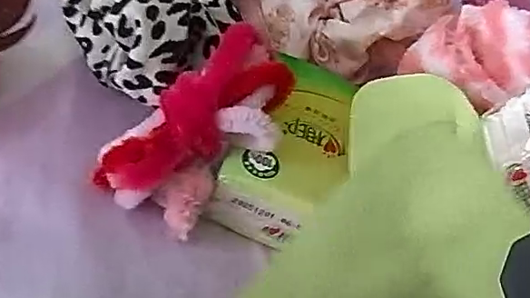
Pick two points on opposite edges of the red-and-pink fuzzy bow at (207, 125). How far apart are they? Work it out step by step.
Actual size ≈ 5.6 cm
Edges: (129, 208), (273, 57)
Apparent size = √((273 - 129)² + (208 - 57)²) = 209 px
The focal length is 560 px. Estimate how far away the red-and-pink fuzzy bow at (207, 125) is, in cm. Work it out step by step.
Depth = focal length × actual size / apparent size = 560 × 5.6 / 209 = 15.0 cm
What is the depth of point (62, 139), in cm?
16.1
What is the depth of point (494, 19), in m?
0.16
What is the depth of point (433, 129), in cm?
13.1
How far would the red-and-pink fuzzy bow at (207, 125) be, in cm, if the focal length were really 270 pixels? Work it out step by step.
Depth = focal length × actual size / apparent size = 270 × 5.6 / 209 = 7.2 cm
